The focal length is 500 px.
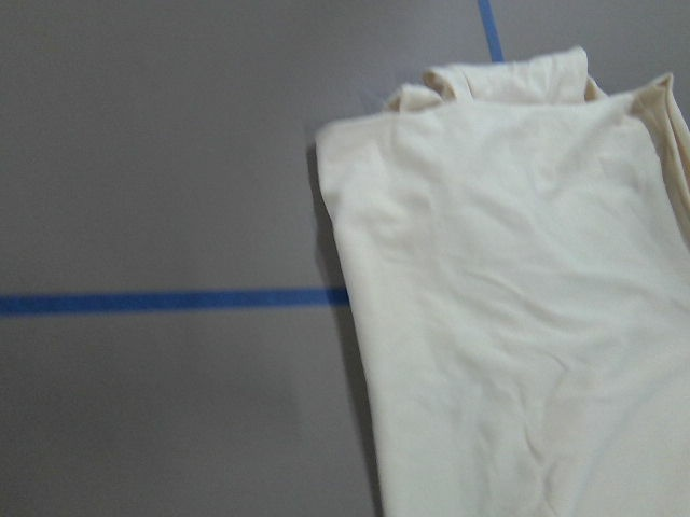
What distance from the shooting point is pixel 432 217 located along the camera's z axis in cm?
27.5

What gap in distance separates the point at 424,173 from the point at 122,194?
0.16 metres

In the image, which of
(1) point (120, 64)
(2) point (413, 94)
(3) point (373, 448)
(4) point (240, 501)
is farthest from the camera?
(2) point (413, 94)

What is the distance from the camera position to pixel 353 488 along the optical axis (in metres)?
0.23

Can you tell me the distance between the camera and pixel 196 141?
262mm

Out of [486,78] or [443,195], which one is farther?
[486,78]

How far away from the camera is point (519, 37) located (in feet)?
1.15

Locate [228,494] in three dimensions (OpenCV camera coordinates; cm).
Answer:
(-5.1, 10.1, 21.6)

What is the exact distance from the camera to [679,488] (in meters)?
0.27

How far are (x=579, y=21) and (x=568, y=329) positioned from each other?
0.24 m

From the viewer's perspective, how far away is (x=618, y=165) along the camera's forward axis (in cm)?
32.9

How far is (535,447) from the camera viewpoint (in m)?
0.25

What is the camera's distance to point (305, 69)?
29.4 centimetres

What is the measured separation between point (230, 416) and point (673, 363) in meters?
0.25

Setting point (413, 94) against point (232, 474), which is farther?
point (413, 94)

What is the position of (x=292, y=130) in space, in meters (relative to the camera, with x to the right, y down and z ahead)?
(-0.029, -0.073, 0.279)

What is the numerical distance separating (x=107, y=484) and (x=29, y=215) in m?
0.12

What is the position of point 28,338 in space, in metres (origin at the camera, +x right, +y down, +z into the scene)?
(-0.135, 0.033, 0.214)

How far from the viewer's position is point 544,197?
0.30 metres

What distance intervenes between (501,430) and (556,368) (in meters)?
0.05

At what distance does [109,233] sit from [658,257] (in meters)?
0.32

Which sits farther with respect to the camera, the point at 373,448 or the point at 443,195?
the point at 443,195

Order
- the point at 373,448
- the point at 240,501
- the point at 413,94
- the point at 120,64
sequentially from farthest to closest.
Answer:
1. the point at 413,94
2. the point at 120,64
3. the point at 373,448
4. the point at 240,501
